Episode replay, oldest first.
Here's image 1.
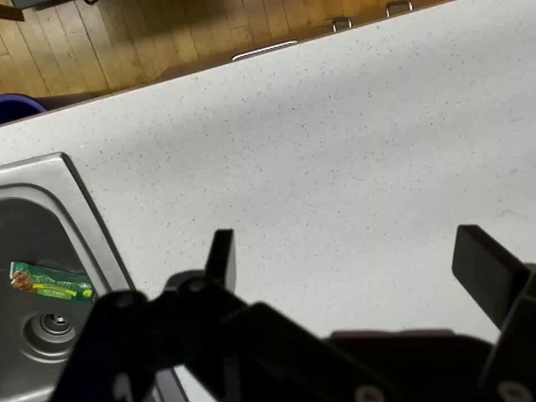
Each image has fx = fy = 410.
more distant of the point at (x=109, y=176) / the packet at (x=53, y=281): The packet at (x=53, y=281).
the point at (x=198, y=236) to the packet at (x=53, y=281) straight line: 288 mm.
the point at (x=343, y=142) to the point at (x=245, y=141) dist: 121 mm.
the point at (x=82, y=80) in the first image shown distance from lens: 1264 mm.
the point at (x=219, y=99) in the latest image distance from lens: 465 mm.
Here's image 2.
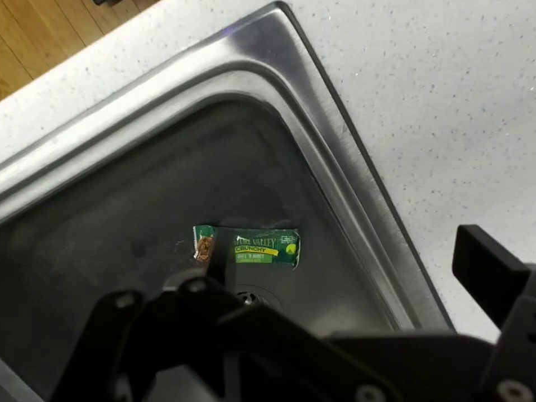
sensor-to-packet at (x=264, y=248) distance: 500 mm.
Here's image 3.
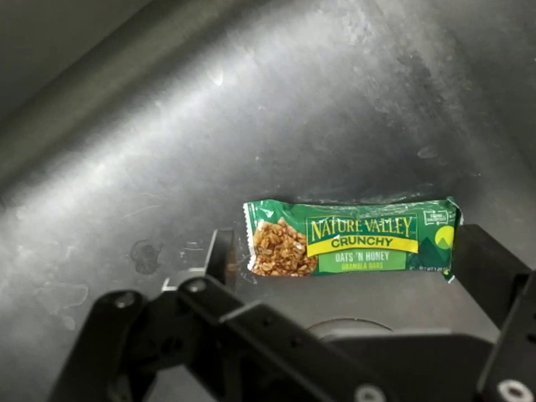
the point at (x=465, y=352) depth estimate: 89 mm.
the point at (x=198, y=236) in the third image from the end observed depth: 530 mm.
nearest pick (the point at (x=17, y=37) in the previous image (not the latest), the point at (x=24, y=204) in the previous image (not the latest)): The point at (x=24, y=204) in the previous image (not the latest).
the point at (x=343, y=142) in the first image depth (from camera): 503 mm.
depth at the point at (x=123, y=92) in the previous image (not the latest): 329 mm.
